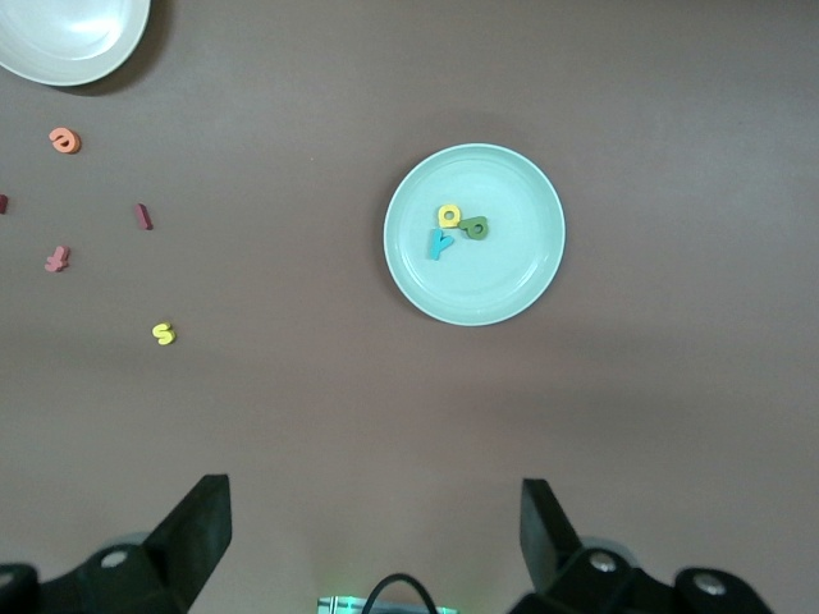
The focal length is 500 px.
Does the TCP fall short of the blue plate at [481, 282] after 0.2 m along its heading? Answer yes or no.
yes
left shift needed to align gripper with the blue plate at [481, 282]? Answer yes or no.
no
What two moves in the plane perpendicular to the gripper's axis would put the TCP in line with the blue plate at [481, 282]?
right 0.095 m / up 0.043 m
